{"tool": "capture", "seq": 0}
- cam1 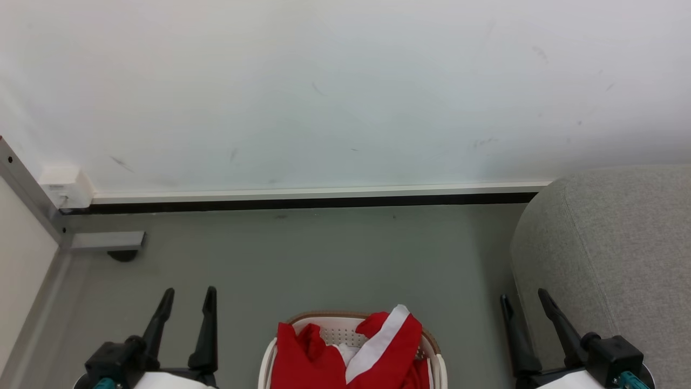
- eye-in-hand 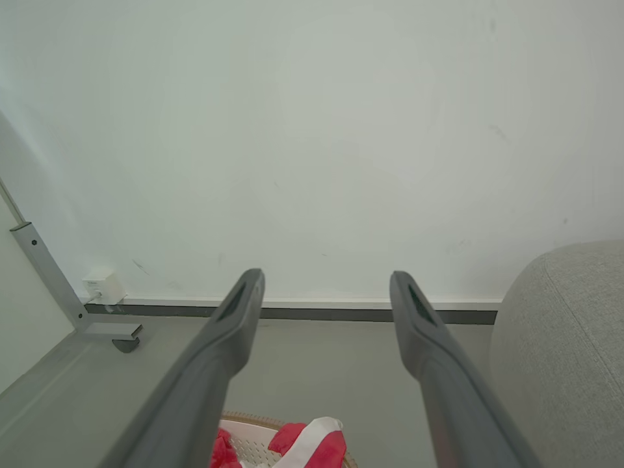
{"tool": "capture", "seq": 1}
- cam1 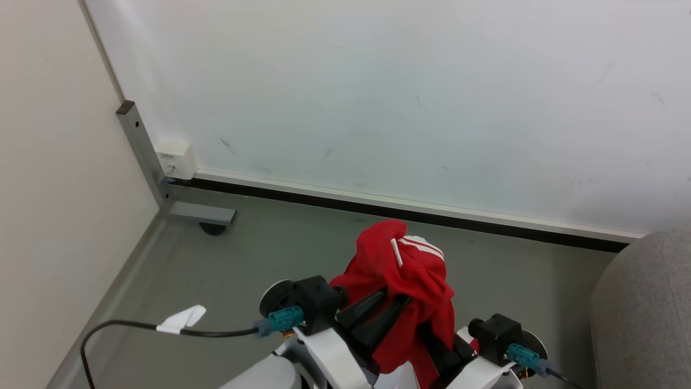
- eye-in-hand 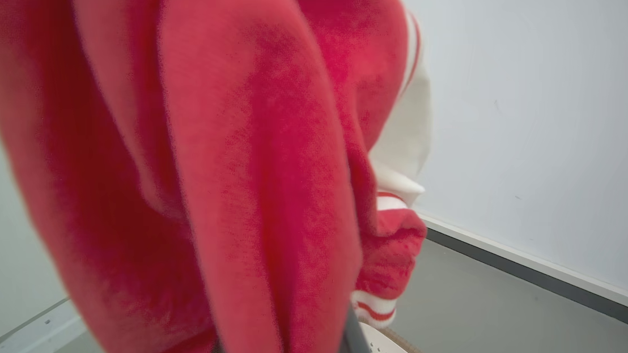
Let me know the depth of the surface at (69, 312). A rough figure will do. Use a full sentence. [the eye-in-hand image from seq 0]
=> The surface at (69, 312) is at a depth of 83 centimeters.
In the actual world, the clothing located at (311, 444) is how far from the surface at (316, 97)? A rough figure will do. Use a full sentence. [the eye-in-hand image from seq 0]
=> From the clothing located at (311, 444) to the surface at (316, 97) it is 56 centimeters.
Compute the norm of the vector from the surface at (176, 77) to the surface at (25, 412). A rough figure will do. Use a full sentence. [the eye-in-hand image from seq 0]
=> The real-world distance between the surface at (176, 77) and the surface at (25, 412) is approximately 85 centimeters.
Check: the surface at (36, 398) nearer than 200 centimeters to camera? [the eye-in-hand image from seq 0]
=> yes
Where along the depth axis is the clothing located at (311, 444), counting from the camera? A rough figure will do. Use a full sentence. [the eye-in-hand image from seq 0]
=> Measured from the camera, the clothing located at (311, 444) is 39 centimeters away.
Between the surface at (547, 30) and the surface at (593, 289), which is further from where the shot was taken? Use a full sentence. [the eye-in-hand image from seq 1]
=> Given the surface at (593, 289) and the surface at (547, 30), the farther one from the lens is the surface at (593, 289).
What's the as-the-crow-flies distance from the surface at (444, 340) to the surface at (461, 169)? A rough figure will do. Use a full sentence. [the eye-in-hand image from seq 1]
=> Measured point to point, the surface at (444, 340) and the surface at (461, 169) are 37 centimeters apart.
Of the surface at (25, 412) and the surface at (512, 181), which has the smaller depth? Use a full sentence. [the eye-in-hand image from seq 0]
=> Measured from the camera, the closer of the surface at (25, 412) and the surface at (512, 181) is the surface at (512, 181).
